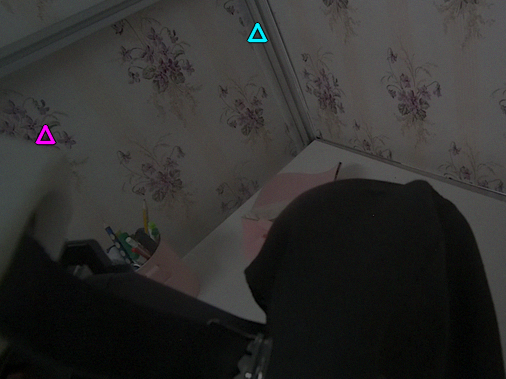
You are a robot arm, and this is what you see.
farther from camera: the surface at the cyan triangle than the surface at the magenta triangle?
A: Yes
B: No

A

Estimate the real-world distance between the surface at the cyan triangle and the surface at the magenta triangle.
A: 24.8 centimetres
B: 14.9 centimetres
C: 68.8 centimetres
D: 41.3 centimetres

D

